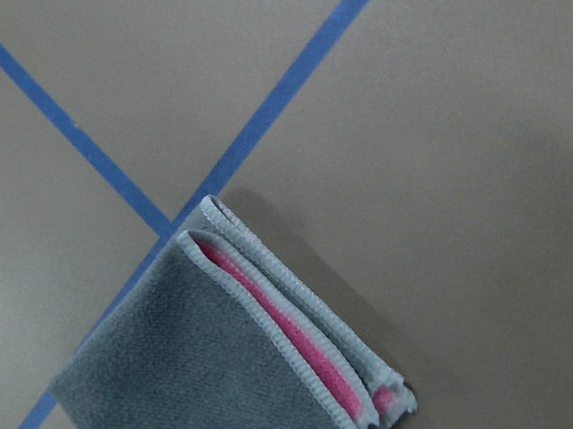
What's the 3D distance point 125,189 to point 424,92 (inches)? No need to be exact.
6 inches.

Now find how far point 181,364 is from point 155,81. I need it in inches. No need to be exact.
5 inches.

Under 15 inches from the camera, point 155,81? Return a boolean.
True

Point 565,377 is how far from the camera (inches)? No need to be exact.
6 inches.

